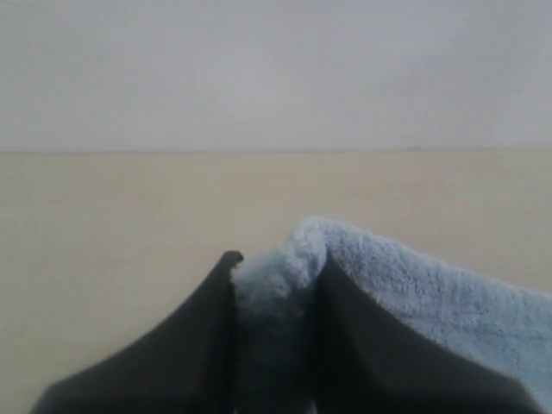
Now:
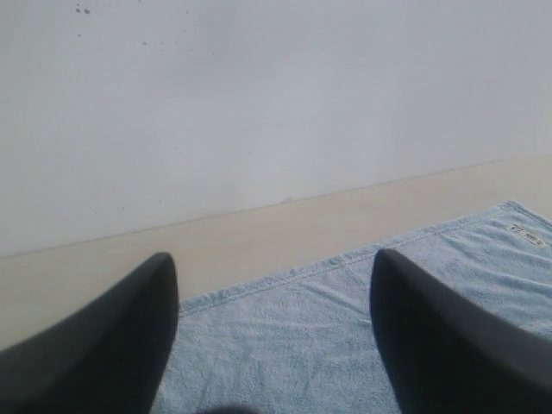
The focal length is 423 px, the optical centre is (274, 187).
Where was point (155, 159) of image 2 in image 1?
[281, 77]
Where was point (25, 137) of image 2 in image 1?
[155, 33]
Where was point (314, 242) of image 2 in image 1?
[439, 203]
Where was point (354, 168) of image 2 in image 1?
[503, 123]
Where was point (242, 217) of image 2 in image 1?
[359, 157]
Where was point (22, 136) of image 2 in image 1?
[152, 31]
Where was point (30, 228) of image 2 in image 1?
[148, 130]
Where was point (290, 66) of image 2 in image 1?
out of view
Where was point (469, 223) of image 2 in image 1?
out of view
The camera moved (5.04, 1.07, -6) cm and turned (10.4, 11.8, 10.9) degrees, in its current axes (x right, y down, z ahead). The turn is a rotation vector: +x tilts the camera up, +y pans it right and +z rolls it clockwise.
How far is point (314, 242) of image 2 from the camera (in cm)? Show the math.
Same point in image 1: (439, 203)
Lens distortion: small
Corrected for the turn = (439, 203) rotated by (-10.4, -11.8, -10.9) degrees = (354, 255)
Parallax in x = 354 − 314 = 40 px
Pixels from centre = 354 − 274 = 80 px
Depth = (focal length × move right − pixels from centre × move ahead) ÷ parallax = (423 × 5.04 − 80 × (-6)) ÷ 40 = (2131.92 − (-480)) ÷ 40 = 2611.92 ÷ 40 = 65.3 cm
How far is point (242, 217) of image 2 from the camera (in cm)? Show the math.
Same point in image 1: (359, 157)
Lens distortion: small
Corrected for the turn = (359, 157) rotated by (-10.4, -11.8, -10.9) degrees = (271, 227)
Parallax in x = 271 − 242 = 29 px
Pixels from centre = 271 − 274 = -3 px
Depth = (focal length × move right − pixels from centre × move ahead) ÷ parallax = (423 × 5.04 − (-3) × (-6)) ÷ 29 = (2131.92 − 18) ÷ 29 = 2113.92 ÷ 29 = 72.9 cm
